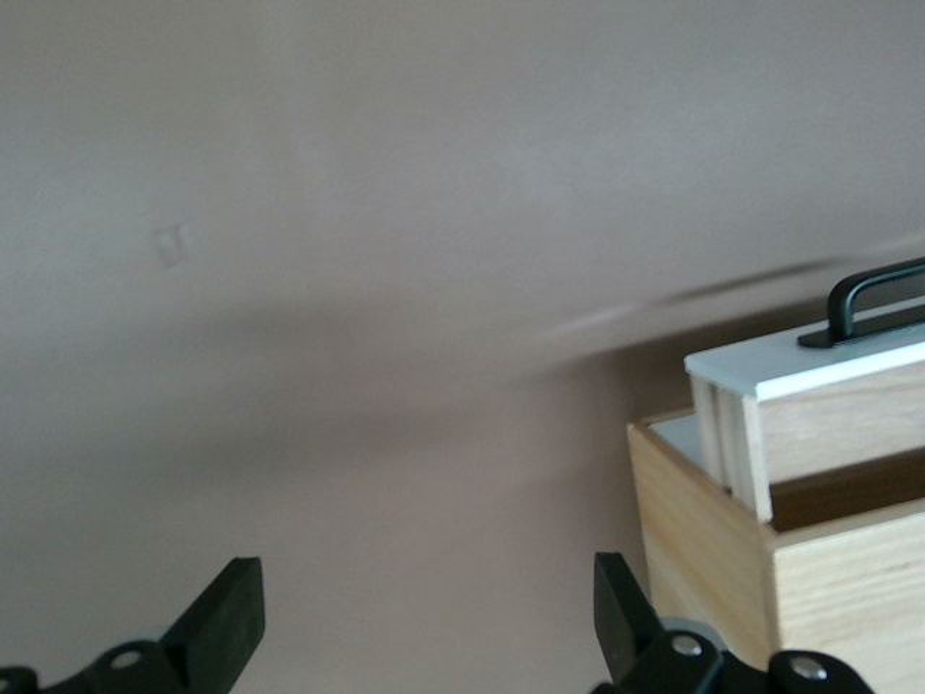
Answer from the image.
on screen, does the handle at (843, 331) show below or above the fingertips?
The handle at (843, 331) appears above the fingertips in the photo.
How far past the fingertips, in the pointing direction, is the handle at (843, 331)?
The handle at (843, 331): 16.0 cm.
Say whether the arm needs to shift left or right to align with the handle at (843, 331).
The handle at (843, 331)? right.
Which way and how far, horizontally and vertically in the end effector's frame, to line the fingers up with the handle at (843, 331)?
Go 22.6 cm to the right and 6.1 cm up.
